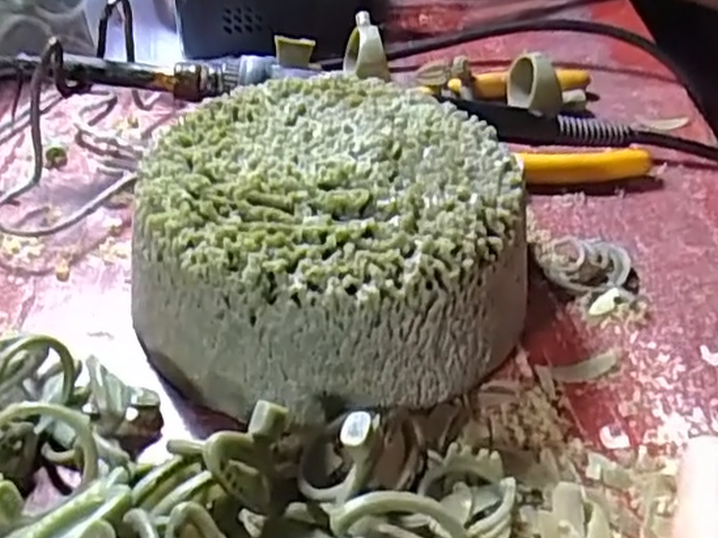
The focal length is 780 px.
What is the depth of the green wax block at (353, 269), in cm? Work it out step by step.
Endpoints: (130, 247), (527, 247)
Real size ≈ 10.9 cm
Apparent size = 527 - 130 = 397 px
Depth = focal length · real size / apparent size = 780 · 10.9 / 397 = 21.4 cm
